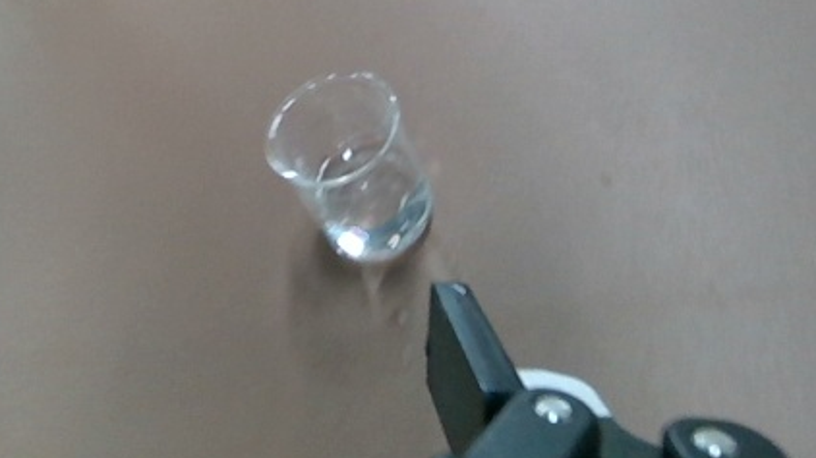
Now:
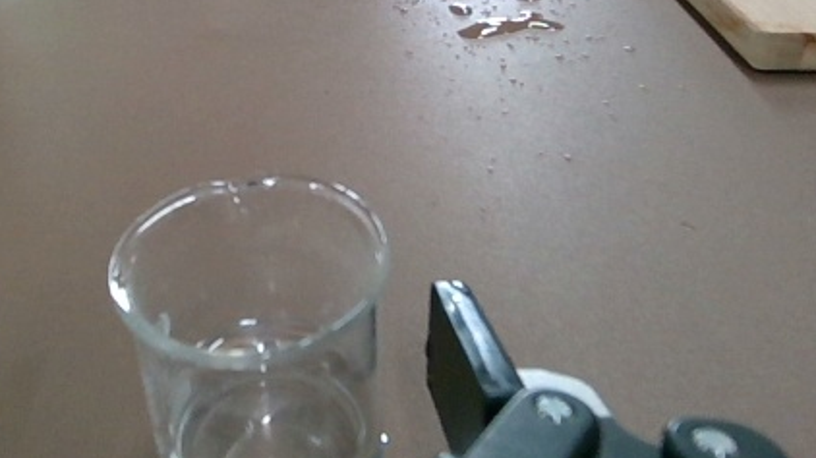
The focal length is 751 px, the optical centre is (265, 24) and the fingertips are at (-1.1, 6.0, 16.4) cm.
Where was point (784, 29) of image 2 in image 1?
out of view
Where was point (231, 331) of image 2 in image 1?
[333, 156]
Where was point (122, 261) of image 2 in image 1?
[273, 149]
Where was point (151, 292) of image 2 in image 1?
[289, 157]
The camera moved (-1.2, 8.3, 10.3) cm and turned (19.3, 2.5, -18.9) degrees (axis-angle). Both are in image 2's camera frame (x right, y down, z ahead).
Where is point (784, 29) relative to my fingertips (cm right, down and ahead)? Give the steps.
Match in image 1: out of view, so can't triangulate
Estimated depth ≈ 28.6 cm
Right of the camera ≈ 20.0 cm
Down from the camera ≈ 0.2 cm
Offset = (right, down, depth) − fingertips = (20.0, 0.2, 28.6) − (-1.1, 6.0, 16.4) = (21.1, -5.8, 12.2) cm
Is that point where the fingertips would close? no
